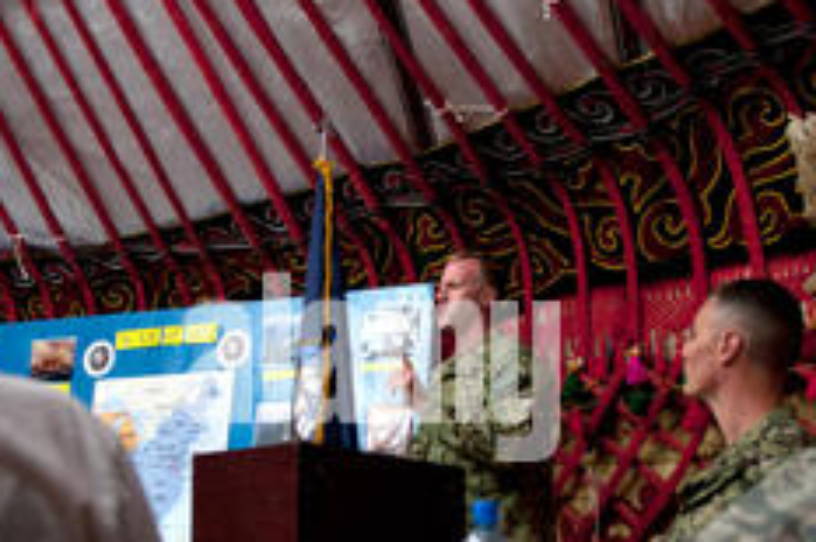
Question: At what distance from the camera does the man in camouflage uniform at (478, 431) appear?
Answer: The distance between the lens and the man in camouflage uniform at (478, 431) is 3.76m.

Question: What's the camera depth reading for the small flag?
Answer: Along the camera's viewing axis, the small flag is 3.59m out.

